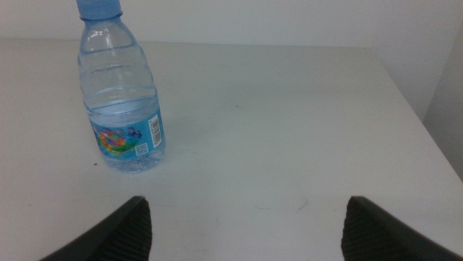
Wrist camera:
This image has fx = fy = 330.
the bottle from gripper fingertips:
8 in.
